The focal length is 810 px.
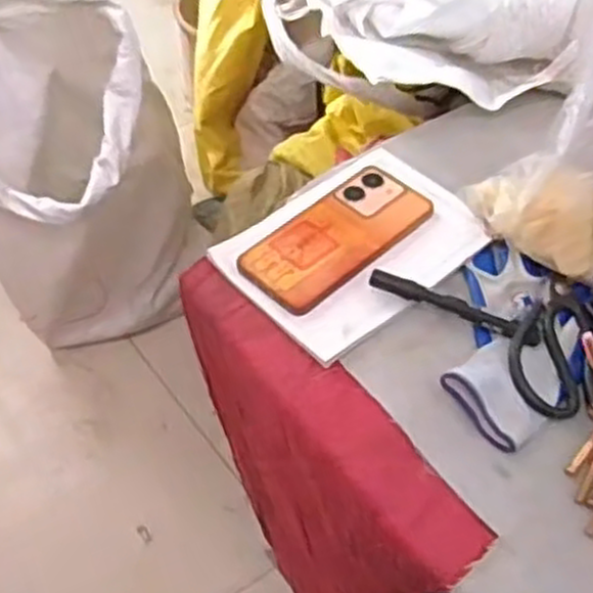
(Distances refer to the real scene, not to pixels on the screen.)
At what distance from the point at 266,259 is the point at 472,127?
0.818 feet

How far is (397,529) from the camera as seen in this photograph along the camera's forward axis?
0.53m

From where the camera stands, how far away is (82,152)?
1073 millimetres

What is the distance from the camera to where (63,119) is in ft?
3.43

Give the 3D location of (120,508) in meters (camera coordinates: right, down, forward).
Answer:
(-0.221, 0.266, 0.996)

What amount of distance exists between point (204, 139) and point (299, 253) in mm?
660

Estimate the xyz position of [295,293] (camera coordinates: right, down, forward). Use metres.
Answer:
(0.000, -0.002, 0.631)

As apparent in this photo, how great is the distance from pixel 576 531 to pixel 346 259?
26.7cm

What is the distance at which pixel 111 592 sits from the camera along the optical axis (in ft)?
3.05

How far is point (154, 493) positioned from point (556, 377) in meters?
0.59

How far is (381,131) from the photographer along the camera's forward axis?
3.136 ft

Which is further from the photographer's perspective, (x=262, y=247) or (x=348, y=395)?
(x=262, y=247)

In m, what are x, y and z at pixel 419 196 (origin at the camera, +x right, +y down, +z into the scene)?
(0.105, -0.084, 0.698)

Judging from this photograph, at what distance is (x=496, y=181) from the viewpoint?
676 mm

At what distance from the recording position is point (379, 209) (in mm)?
689

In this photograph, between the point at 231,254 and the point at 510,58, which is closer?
the point at 231,254

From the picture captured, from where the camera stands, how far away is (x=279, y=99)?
1249 mm

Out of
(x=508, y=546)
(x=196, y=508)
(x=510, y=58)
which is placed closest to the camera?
(x=508, y=546)

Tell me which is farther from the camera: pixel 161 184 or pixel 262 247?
pixel 161 184

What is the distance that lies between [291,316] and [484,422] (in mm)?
166

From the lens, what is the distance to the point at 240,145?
1306 millimetres

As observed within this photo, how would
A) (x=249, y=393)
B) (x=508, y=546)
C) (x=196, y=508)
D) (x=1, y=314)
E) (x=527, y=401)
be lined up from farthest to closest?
(x=1, y=314), (x=196, y=508), (x=249, y=393), (x=527, y=401), (x=508, y=546)

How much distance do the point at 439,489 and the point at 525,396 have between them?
0.10 metres
